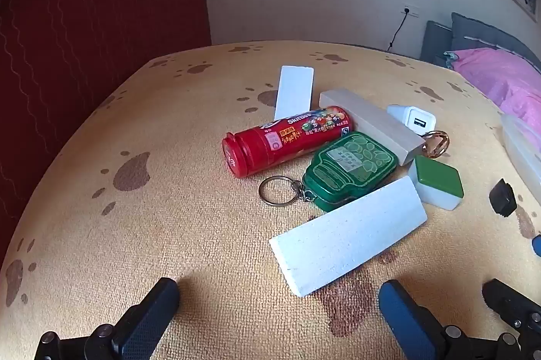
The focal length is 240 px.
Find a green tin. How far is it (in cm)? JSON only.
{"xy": [349, 169], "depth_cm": 13.4}
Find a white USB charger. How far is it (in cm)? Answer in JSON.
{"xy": [412, 118], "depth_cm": 15.5}
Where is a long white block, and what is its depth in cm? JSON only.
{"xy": [349, 234], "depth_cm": 10.7}
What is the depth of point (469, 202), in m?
0.144
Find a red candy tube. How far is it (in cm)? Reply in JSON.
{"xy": [286, 139], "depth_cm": 14.1}
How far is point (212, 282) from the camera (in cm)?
11.2
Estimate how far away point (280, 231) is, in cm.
13.0
